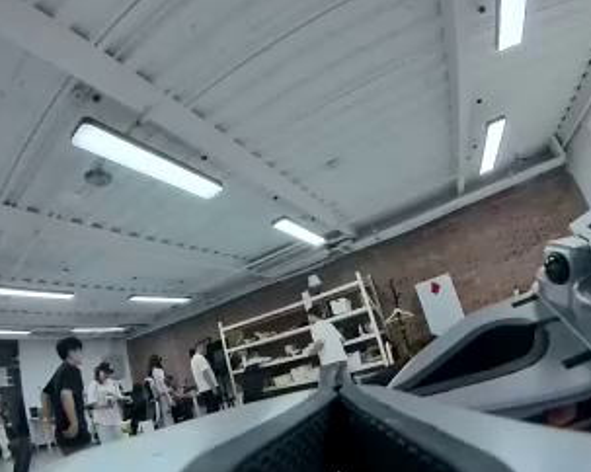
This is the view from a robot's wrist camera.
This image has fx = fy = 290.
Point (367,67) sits 7 feet from the camera.
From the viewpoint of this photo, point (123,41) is 5 feet away.
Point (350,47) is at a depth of 6 feet.
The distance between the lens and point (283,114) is 8 feet.
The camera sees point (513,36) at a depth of 5 feet.
